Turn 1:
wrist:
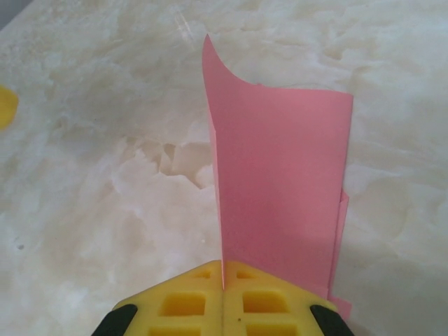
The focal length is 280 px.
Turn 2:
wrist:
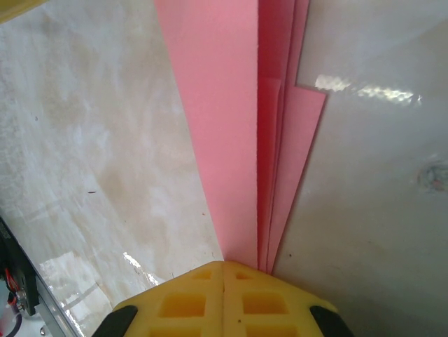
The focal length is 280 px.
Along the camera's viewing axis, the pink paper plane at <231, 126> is 0.08 meters out.
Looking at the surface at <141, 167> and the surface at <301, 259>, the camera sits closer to the surface at <301, 259>.
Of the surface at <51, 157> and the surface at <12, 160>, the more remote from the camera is the surface at <12, 160>.
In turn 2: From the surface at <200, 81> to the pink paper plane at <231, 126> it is 0.02 meters.
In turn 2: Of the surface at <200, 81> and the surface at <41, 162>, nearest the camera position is the surface at <200, 81>.
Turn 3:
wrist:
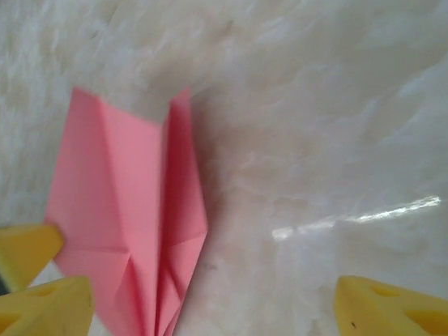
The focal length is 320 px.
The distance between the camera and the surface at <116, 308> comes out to 0.18 meters.
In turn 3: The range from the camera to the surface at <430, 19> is 0.14 meters.
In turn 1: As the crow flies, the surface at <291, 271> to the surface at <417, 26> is 0.15 meters.
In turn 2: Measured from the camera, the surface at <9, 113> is 0.23 meters away.
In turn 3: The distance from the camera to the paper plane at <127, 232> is 0.18 meters.
